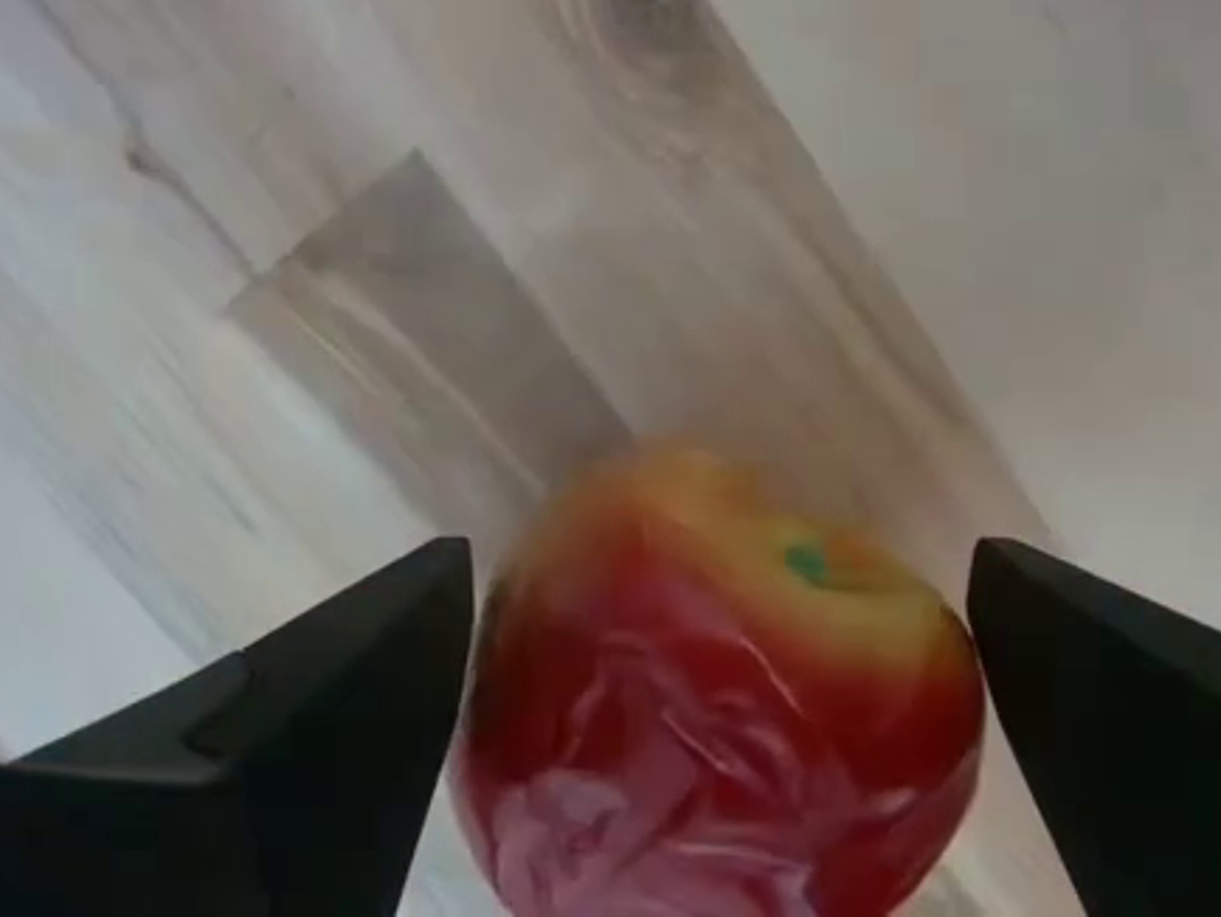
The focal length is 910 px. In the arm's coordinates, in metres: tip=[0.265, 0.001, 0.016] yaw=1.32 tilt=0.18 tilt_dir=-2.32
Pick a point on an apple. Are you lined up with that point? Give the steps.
Apple: at (721, 676)
Where the gripper would land: (740, 577)
Error right in the image ≈ 0.000 m
Error up in the image ≈ 0.002 m
Image right, in the arm's axes = (cos(yaw), sin(yaw)) = (cos(1.32), sin(1.32)) = (0.248, 0.969)
Image up, in the arm's axes = (-sin(yaw), cos(yaw)) = (-0.969, 0.248)
Move = error right × image right + error up × image up = 0.000 × (0.248, 0.969) + 0.002 × (-0.969, 0.248) = (-0.002, 0.000) m
Goal = tip + move = (0.265, 0.001) + (-0.002, 0.000) = (0.263, 0.001) m
Distance to move = √((-0.002)² + 0.000²) = 0.002 m
Lined up (within 0.02 m)? 0.002 < 0.02, so yes
